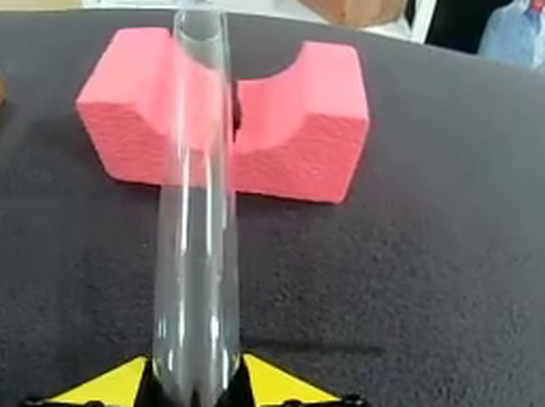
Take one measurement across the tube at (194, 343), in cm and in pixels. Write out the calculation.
Actual span ~ 2.0 cm
Edges: (153, 343), (236, 343)
Span in pixels = 236 - 153 = 83 px
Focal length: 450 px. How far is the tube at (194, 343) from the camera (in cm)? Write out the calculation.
Distance from the camera = focal length * actual span / span in pixels = 450 * 2.0 / 83 = 10.8 cm
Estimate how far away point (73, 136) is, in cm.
17.4
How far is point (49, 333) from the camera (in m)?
0.123
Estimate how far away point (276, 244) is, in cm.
14.3
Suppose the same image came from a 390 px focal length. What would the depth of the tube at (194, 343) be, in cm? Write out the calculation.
Distance from the camera = focal length * actual span / span in pixels = 390 * 2.0 / 83 = 9.4 cm
